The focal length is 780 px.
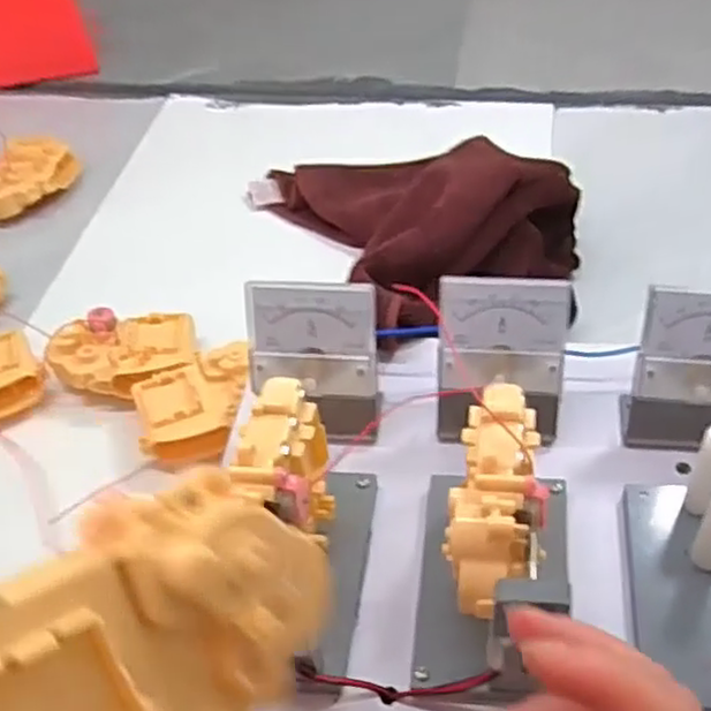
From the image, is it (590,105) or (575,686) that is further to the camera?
(590,105)

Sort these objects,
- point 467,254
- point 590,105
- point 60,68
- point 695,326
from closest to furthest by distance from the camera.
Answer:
point 695,326 → point 467,254 → point 590,105 → point 60,68

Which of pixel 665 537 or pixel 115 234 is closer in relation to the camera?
pixel 665 537

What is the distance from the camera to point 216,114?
2.859 ft

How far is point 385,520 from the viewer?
389 millimetres

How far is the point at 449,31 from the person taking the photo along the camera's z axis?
39.61 inches

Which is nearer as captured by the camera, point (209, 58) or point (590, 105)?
point (590, 105)

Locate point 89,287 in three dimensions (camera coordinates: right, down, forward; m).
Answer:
(-0.200, -0.042, 0.656)

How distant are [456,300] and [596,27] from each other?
0.722m

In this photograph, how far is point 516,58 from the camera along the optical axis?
95.4 cm

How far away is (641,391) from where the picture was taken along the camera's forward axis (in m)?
0.390

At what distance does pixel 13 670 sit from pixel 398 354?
34.7 centimetres

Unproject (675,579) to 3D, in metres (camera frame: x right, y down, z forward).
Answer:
(0.148, 0.102, 0.333)

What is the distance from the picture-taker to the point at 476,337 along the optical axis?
408 mm

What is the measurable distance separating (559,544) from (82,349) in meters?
0.359

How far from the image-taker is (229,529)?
0.184 m

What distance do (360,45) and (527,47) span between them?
0.187 meters

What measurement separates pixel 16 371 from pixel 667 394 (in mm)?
423

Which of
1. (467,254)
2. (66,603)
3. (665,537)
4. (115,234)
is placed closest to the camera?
(66,603)

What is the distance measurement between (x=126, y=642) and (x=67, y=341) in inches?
16.90

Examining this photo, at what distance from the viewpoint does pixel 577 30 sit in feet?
3.271

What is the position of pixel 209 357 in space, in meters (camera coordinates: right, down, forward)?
(-0.095, 0.008, 0.553)

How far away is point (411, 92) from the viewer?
0.891 metres
